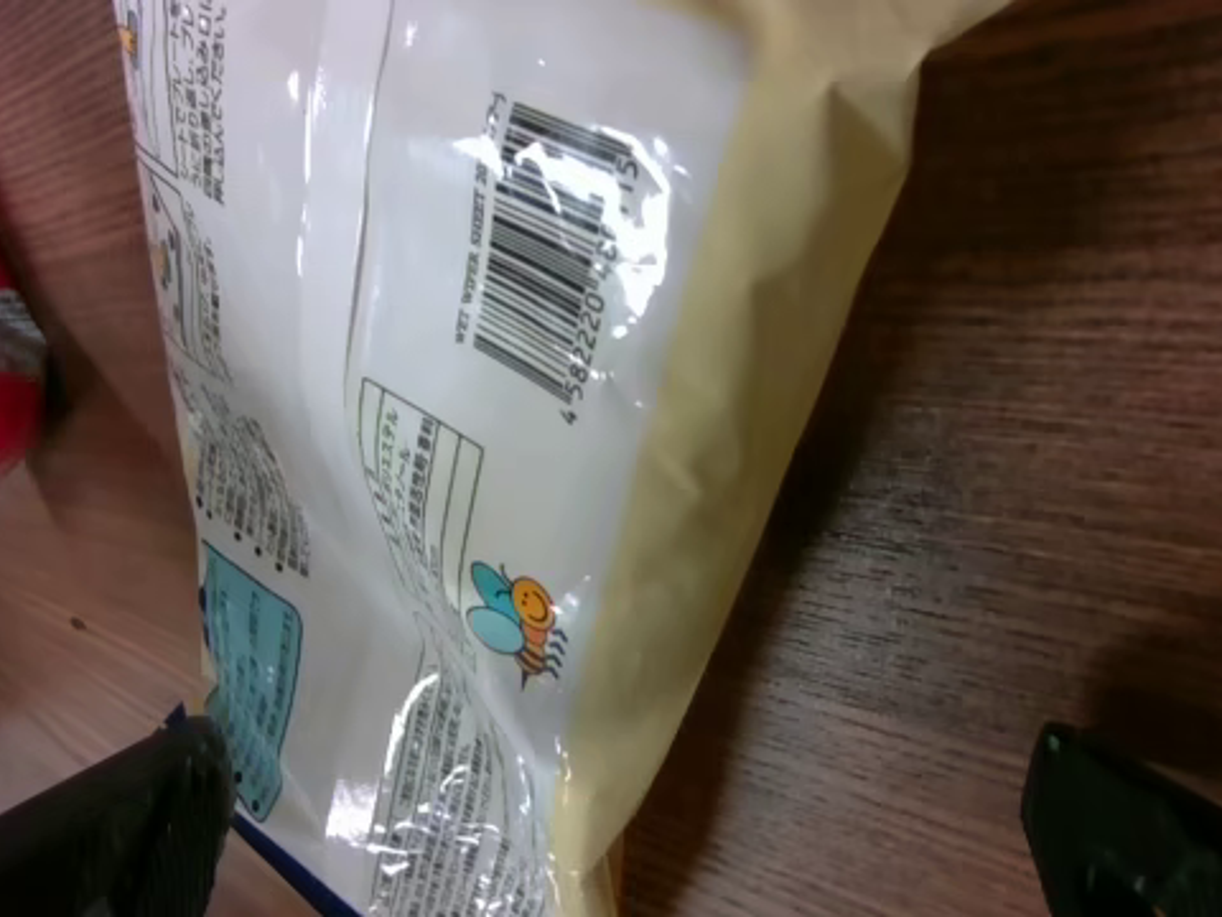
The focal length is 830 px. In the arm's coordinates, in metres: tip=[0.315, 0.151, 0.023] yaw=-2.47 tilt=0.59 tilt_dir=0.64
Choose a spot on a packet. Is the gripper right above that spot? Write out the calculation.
Packet: at (515, 212)
Where the gripper would land: (675, 708)
Offset right in the image ≈ -0.014 m
Offset up in the image ≈ 0.060 m
Image right, in the arm's axes = (cos(yaw), sin(yaw)) = (cos(-2.47), sin(-2.47)) = (-0.783, -0.622)
Image up, in the arm's axes = (-sin(yaw), cos(yaw)) = (0.622, -0.783)
Move = offset right · image right + offset up · image up = -0.014 · (-0.783, -0.622) + 0.060 · (0.622, -0.783) = (0.048, -0.038) m
Goal = tip + move = (0.315, 0.151) + (0.048, -0.038) = (0.363, 0.113) m
Distance to move = √(0.048² + (-0.038)²) = 0.061 m
Lined up (within 0.02 m)? 0.061 ≥ 0.02, so no
